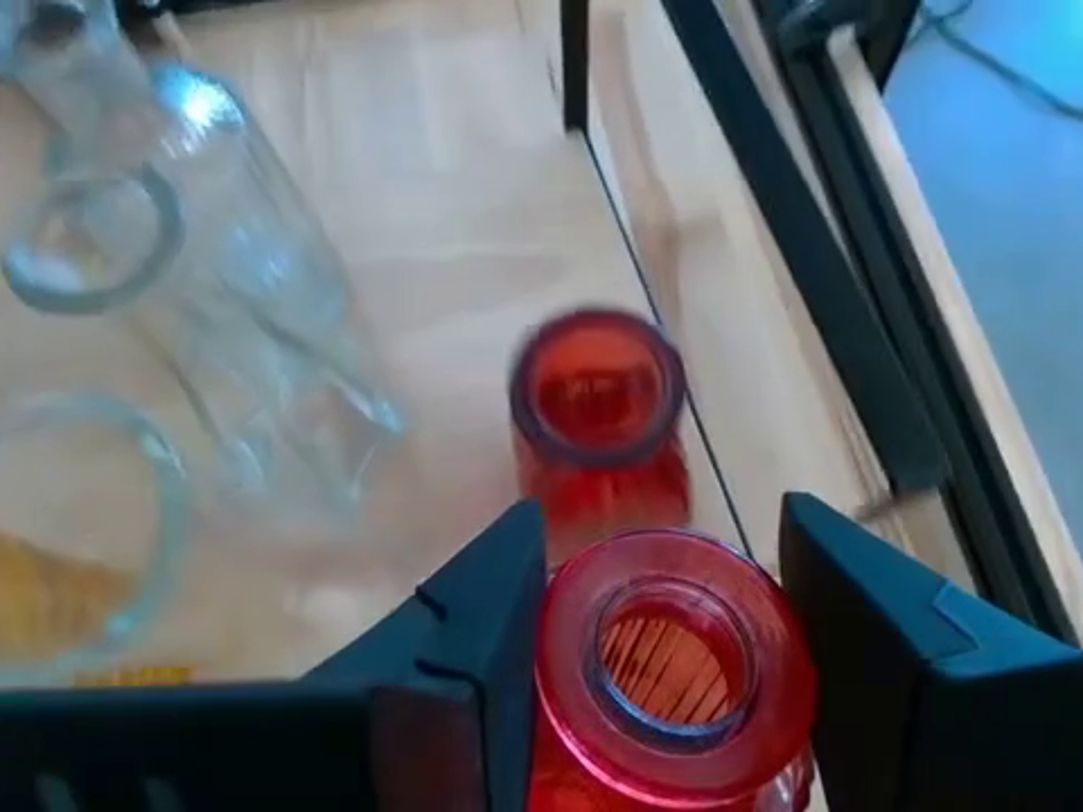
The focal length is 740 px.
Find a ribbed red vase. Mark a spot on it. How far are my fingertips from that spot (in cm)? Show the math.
Where the fingertips would meet: pixel (660, 531), depth ≈ 10.9 cm
Ribbed red vase: pixel (599, 375), depth ≈ 16.3 cm
Forward = object depth - fingertip depth = 16.3 - 10.9 = 5.4 cm
Right of the fingertips ≈ -0.8 cm
Down from the fingertips ≈ -2.5 cm
Distance = sqrt(forward^2 + right^2 + down^2) = sqrt(5.4^2 + (-0.8)^2 + (-2.5)^2) = 6.0 cm
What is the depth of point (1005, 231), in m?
1.341
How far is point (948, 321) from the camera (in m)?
0.312
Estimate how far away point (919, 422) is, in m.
0.125
